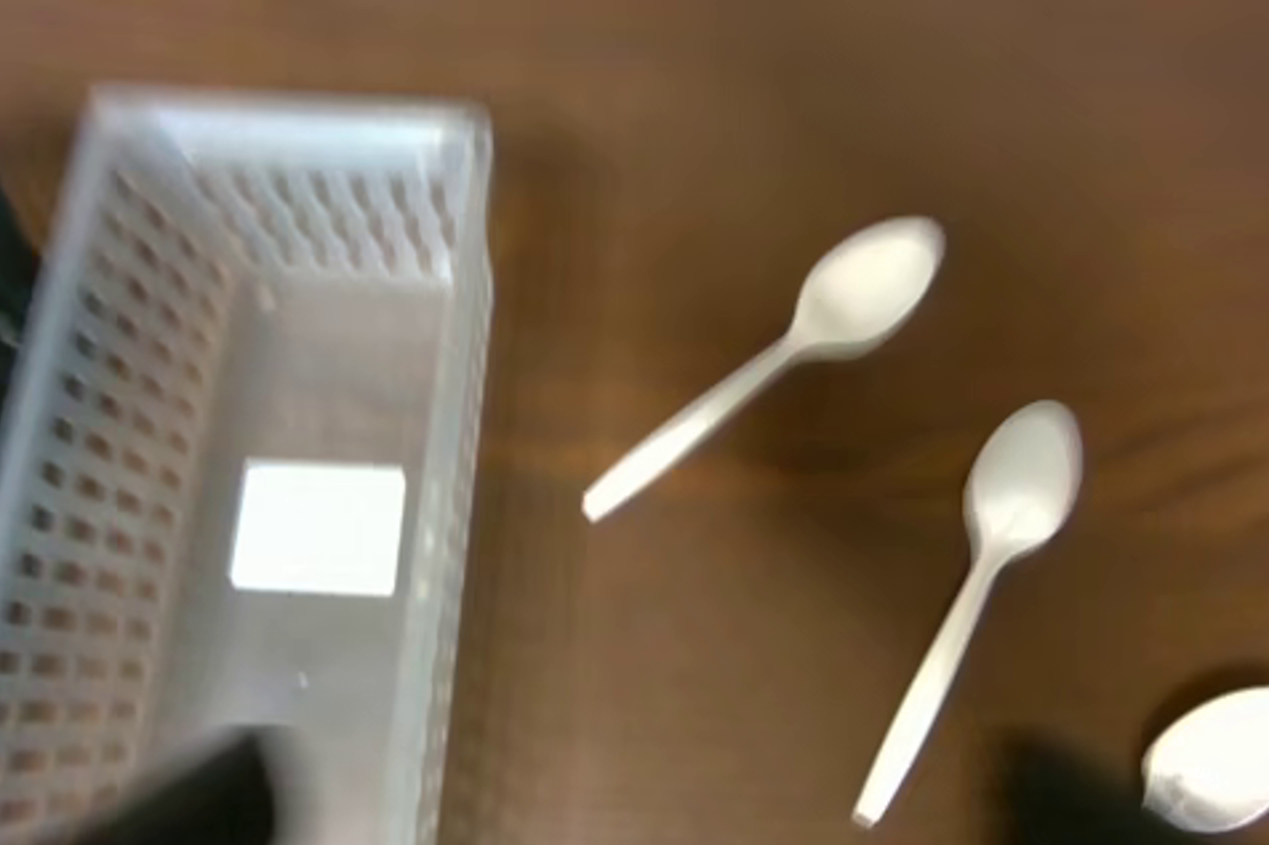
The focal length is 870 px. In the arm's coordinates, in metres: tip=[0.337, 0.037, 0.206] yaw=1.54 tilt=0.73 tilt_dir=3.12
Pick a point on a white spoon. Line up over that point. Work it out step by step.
White spoon: pixel (1230, 761)
Where the gripper would land: (625, 758)
Gap right in the picture ≈ 0.208 m
Gap up in the picture ≈ 0.000 m
Picture right, in the arm's axes = (cos(yaw), sin(yaw)) = (cos(1.54), sin(1.54)) = (0.031, 1.000)
Picture up, in the arm's axes = (-sin(yaw), cos(yaw)) = (-1.000, 0.031)
Move = gap right × picture right + gap up × picture up = 0.208 × (0.031, 1.000) + 0.000 × (-1.000, 0.031) = (0.006, 0.208) m
Target = tip + move = (0.337, 0.037) + (0.006, 0.208) = (0.343, 0.245) m
Distance to move = √(0.006² + 0.208²) = 0.208 m
Lined up before moving (within 0.02 m)? 0.208 ≥ 0.02, so no
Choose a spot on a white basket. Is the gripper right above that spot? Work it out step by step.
White basket: pixel (259, 315)
Where the gripper would land: (625, 758)
Gap right in the picture ≈ -0.146 m
Gap up in the picture ≈ 0.166 m
Picture right, in the arm's axes = (cos(yaw), sin(yaw)) = (cos(1.54), sin(1.54)) = (0.031, 1.000)
Picture up, in the arm's axes = (-sin(yaw), cos(yaw)) = (-1.000, 0.031)
Move = gap right × picture right + gap up × picture up = -0.146 × (0.031, 1.000) + 0.166 × (-1.000, 0.031) = (-0.171, -0.141) m
Target = tip + move = (0.337, 0.037) + (-0.171, -0.141) = (0.166, -0.104) m
Distance to move = √((-0.171)² + (-0.141)²) = 0.222 m
Lined up (within 0.02 m)? 0.222 ≥ 0.02, so no
